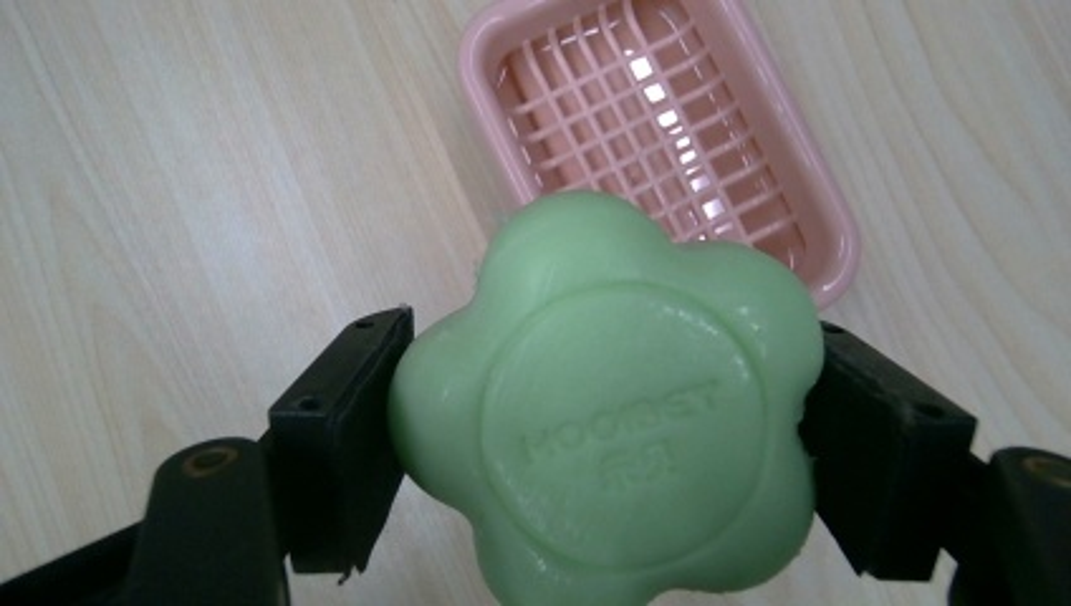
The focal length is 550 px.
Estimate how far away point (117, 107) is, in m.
0.187
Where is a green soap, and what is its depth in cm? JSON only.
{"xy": [597, 397], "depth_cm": 6.8}
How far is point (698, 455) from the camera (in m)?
0.068
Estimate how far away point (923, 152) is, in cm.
19.0
